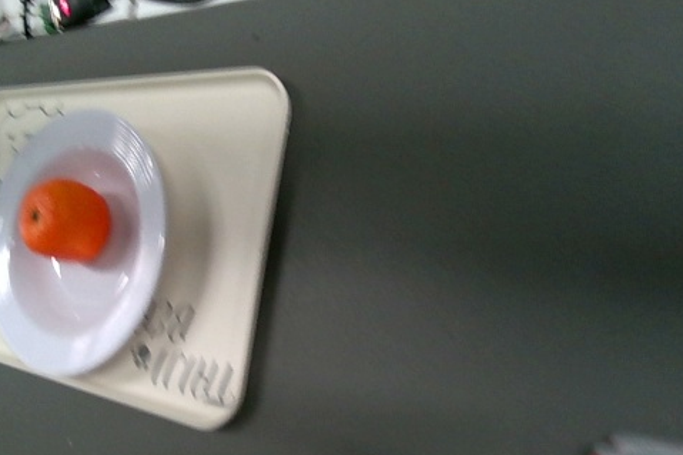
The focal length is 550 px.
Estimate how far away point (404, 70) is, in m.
0.361
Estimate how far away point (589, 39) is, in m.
0.309
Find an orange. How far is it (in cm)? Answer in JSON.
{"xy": [64, 216], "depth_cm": 43.1}
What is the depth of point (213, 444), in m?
0.409
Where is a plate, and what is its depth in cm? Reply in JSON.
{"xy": [64, 315], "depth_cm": 49.7}
